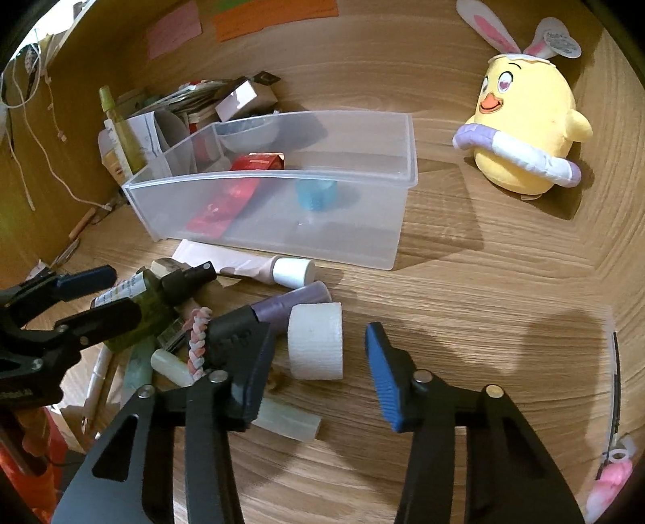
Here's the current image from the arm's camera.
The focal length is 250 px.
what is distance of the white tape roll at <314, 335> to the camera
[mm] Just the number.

107

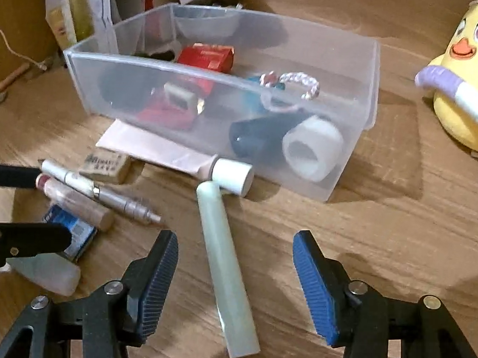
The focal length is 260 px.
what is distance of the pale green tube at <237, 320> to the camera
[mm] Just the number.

111

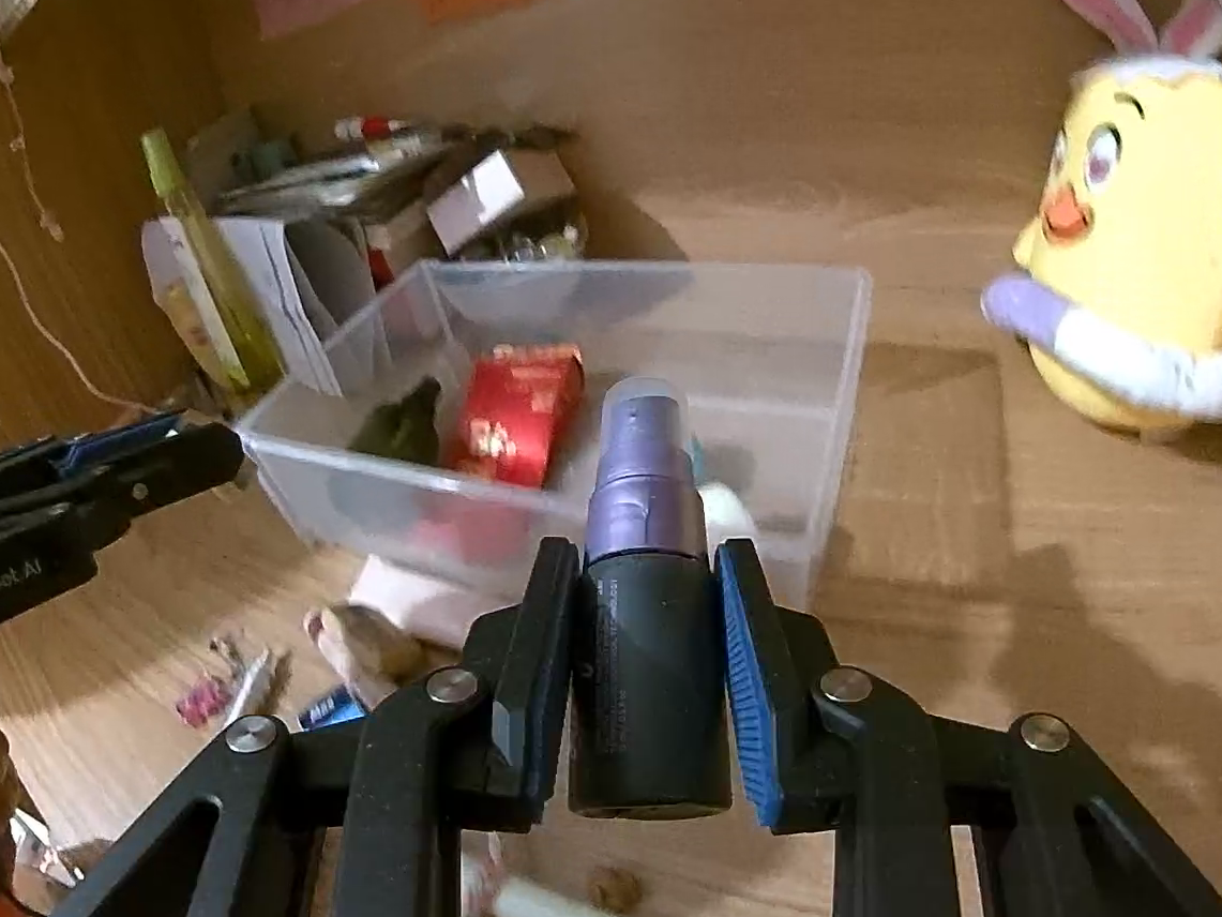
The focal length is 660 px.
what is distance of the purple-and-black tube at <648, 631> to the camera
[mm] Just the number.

98

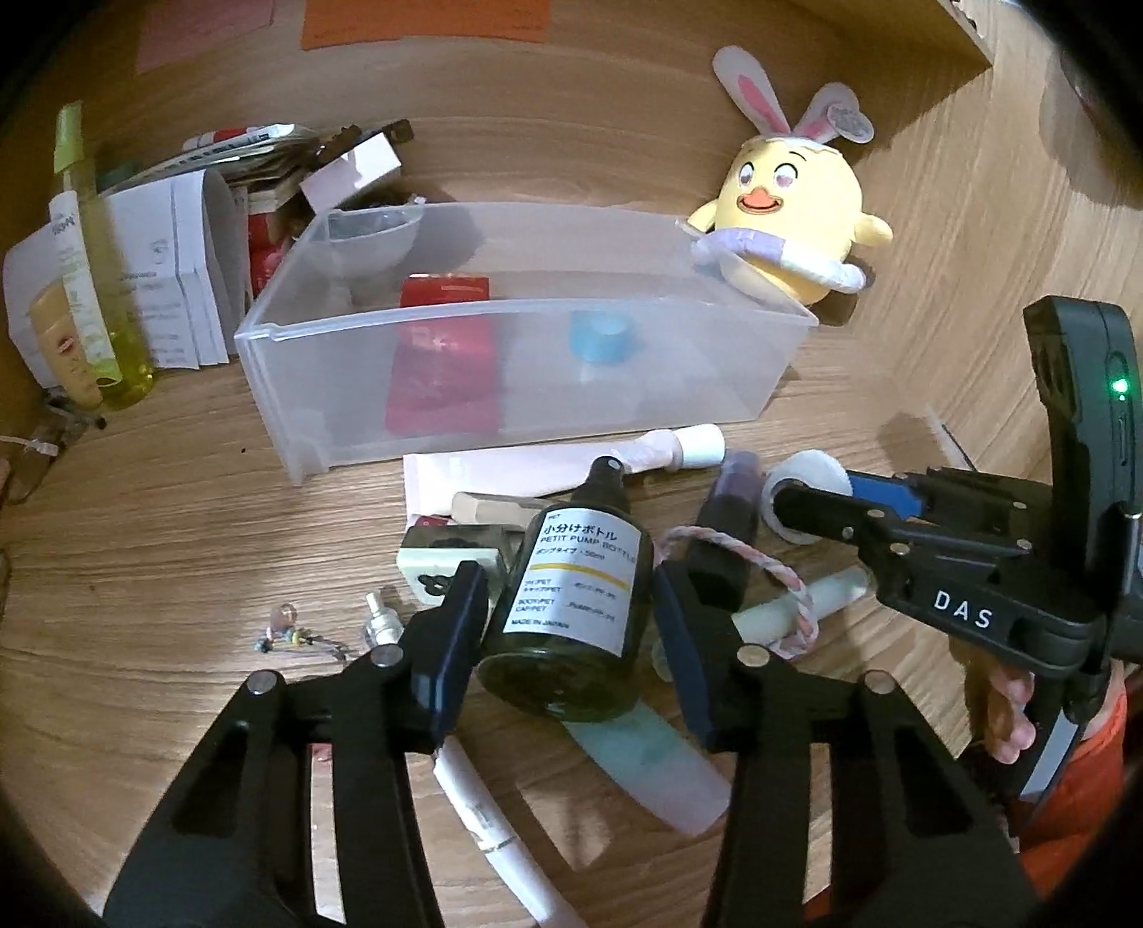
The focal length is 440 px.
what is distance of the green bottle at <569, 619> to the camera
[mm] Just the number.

92

